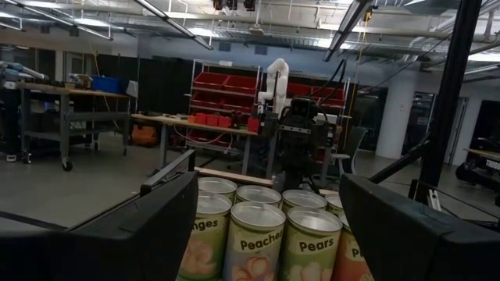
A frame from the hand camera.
sideways and up-down end effector shift to the orange-sided can at (x=348, y=261) = 10.8 cm right / 18.9 cm down
approach-axis distance from the gripper tips to the orange-sided can at (x=348, y=261) = 14.5 cm
